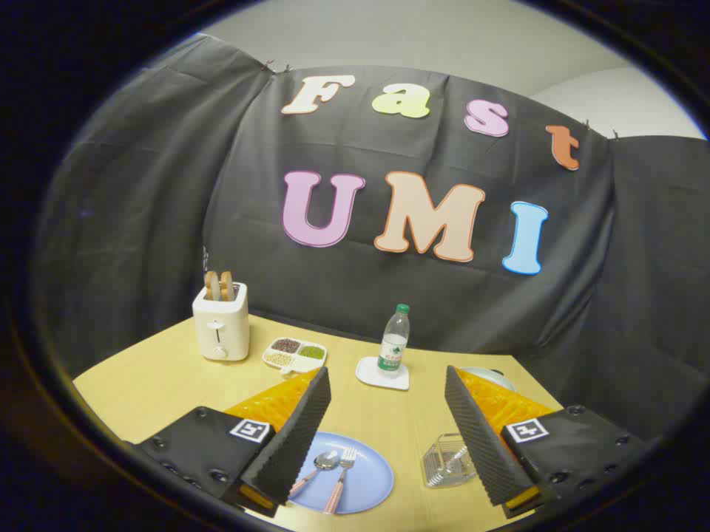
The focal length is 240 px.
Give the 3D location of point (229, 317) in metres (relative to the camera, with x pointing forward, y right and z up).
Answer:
(0.484, -0.287, -0.126)

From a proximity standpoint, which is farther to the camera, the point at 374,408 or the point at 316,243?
the point at 316,243

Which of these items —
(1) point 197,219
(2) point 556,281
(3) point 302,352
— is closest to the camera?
(3) point 302,352

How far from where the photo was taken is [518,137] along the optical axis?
678 mm

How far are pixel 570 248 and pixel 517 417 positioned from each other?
99.5cm

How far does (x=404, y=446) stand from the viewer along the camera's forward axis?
1.032ft

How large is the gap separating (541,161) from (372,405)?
3.688 feet

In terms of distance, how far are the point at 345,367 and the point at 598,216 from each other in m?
1.197

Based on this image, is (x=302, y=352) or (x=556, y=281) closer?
(x=302, y=352)

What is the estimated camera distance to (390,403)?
0.453 metres

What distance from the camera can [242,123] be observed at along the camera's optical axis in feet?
2.727

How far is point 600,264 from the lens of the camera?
62.8 centimetres

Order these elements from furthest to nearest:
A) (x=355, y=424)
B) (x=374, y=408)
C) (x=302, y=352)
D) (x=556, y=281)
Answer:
(x=556, y=281) > (x=302, y=352) > (x=374, y=408) > (x=355, y=424)

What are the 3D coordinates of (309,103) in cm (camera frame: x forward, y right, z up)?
(77.9, -22.9, 77.8)

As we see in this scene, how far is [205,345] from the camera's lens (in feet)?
1.561

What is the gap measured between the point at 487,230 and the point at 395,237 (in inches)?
12.94

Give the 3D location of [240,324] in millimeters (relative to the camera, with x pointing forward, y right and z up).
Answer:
(511, -273, -149)

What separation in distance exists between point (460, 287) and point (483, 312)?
0.482 feet

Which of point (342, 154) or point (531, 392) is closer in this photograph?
point (531, 392)

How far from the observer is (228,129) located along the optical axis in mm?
784

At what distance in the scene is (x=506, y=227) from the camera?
737 mm

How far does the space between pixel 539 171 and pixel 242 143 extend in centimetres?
123.4

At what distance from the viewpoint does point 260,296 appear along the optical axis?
2.966 feet
